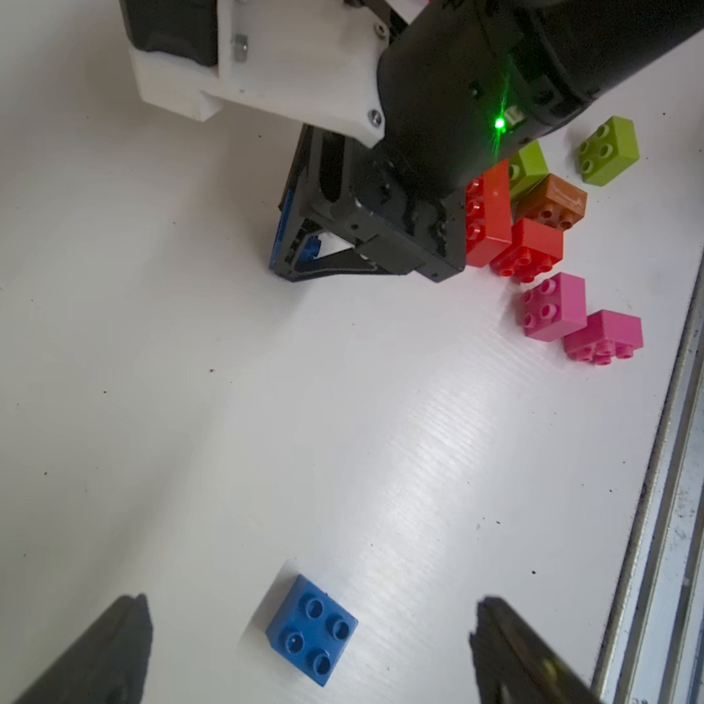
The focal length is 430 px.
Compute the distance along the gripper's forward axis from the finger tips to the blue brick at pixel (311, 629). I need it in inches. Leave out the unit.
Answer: 3
